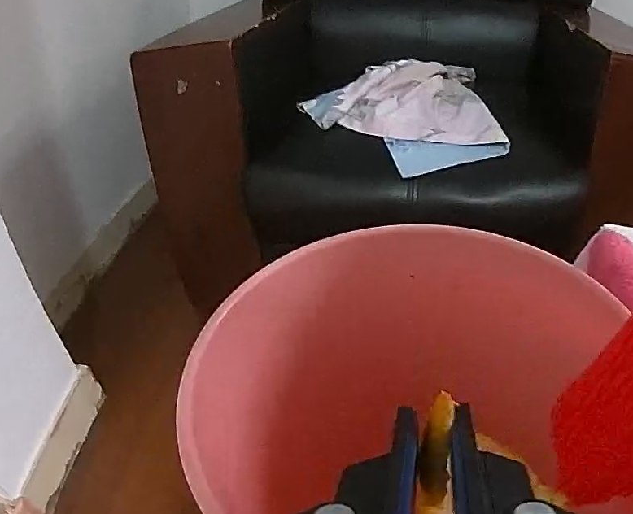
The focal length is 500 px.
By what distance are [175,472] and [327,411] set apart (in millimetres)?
544

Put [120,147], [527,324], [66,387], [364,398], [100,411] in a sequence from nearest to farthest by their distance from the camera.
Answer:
[527,324] < [364,398] < [66,387] < [100,411] < [120,147]

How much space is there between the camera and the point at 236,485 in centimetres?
20.0

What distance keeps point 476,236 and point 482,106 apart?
0.622 metres

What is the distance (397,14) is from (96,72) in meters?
0.737

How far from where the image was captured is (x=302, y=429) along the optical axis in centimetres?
30.1

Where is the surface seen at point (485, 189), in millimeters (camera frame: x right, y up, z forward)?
(244, 102, 704)

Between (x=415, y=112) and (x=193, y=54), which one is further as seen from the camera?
(x=415, y=112)

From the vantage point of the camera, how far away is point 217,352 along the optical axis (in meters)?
0.239

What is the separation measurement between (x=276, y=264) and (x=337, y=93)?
0.669 m

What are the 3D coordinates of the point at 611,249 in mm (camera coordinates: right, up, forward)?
(201, 8, 303)

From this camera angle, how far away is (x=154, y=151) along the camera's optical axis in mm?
825

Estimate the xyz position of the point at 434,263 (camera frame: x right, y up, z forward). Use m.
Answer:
(0.070, -0.004, 0.293)

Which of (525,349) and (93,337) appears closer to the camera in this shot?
(525,349)

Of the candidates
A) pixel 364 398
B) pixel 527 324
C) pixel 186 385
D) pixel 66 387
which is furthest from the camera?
pixel 66 387

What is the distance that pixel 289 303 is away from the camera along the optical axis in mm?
282

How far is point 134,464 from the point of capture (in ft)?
2.483

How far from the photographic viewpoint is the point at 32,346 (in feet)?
2.329

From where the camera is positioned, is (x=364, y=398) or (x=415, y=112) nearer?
(x=364, y=398)

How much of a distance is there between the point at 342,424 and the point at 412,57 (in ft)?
3.131

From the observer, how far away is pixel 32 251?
0.990 metres

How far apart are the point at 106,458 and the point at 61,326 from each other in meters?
0.399

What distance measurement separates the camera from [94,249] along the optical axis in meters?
1.182
